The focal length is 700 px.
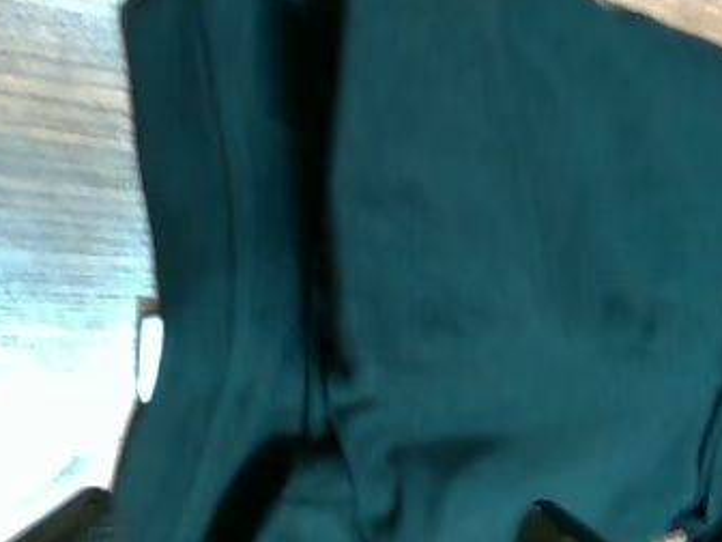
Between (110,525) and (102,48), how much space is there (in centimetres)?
10.2

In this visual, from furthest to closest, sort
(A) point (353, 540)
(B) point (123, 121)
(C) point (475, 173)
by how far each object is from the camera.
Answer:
(A) point (353, 540), (C) point (475, 173), (B) point (123, 121)

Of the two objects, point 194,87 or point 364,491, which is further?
point 364,491

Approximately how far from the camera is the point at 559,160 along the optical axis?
0.200 metres

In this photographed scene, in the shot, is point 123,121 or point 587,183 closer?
point 123,121

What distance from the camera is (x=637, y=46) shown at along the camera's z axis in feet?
0.643

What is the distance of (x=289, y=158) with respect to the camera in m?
0.172

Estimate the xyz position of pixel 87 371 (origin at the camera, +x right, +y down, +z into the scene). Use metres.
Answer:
(-0.074, 0.027, 0.184)

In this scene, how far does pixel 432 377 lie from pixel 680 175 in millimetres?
99

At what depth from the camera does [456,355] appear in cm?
20.6

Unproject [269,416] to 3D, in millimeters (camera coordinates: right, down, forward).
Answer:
(-28, 44, 210)

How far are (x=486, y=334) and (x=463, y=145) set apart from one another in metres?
0.058

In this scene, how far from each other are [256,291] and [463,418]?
0.274ft

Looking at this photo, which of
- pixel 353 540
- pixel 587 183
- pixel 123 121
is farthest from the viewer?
pixel 353 540

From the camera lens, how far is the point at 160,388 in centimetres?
19.4

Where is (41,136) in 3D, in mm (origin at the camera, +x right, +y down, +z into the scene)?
(-71, -30, 152)

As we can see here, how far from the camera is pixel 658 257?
230 millimetres

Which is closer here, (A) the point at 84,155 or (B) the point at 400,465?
(A) the point at 84,155

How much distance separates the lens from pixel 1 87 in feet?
0.472

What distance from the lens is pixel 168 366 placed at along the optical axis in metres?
0.191

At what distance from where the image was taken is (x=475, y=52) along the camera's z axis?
0.170 meters

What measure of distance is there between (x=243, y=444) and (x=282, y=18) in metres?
0.124

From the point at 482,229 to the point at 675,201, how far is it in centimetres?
7.4
